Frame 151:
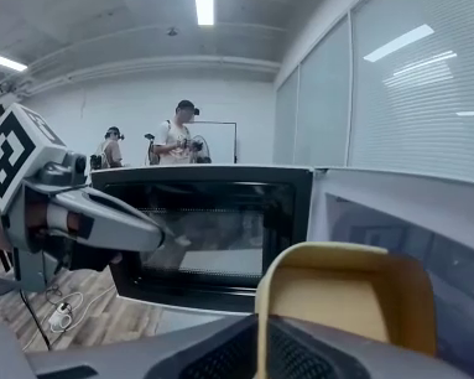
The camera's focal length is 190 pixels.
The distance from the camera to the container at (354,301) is 12 cm.
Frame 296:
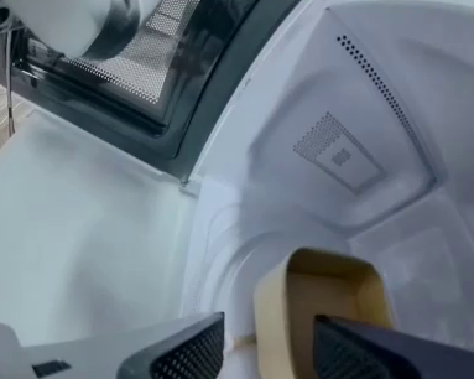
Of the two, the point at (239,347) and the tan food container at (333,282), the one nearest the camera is the point at (239,347).
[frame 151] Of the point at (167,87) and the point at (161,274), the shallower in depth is the point at (161,274).
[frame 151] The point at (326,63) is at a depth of 154 cm.
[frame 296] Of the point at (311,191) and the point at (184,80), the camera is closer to the point at (184,80).
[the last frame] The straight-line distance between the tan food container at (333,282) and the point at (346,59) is 18 cm.
